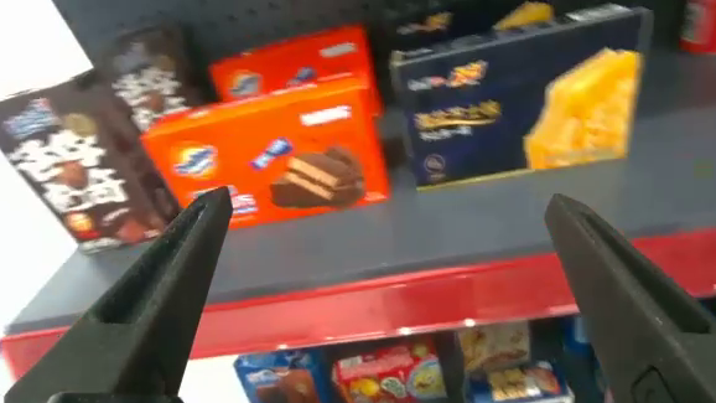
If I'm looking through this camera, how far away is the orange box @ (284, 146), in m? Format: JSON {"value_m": 0.302}
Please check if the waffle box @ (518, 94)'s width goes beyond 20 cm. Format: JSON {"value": false}
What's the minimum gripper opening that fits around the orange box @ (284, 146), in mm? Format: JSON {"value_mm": 102}
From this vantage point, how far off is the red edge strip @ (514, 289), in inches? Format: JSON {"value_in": 10.3}
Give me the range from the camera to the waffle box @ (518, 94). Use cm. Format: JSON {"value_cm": 28.4}
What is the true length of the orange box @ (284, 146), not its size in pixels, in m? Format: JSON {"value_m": 0.174}
